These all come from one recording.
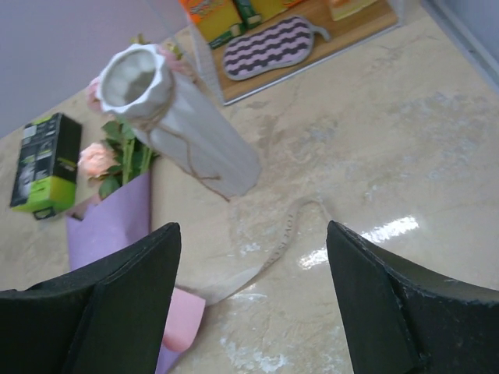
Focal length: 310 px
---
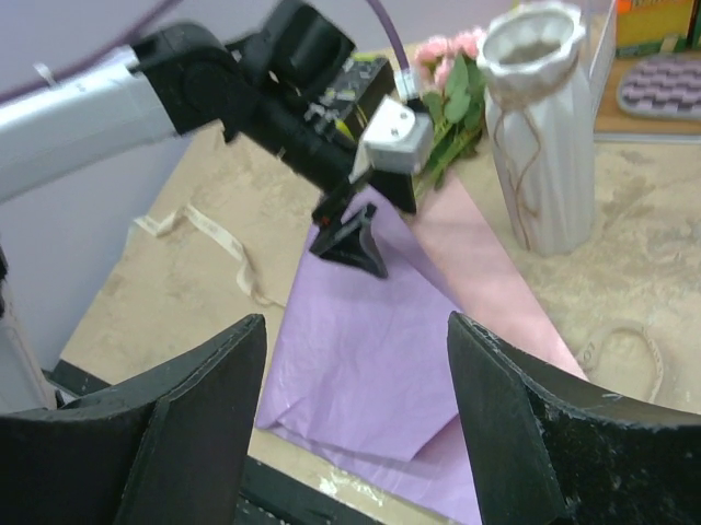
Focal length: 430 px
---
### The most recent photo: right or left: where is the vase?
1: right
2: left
1

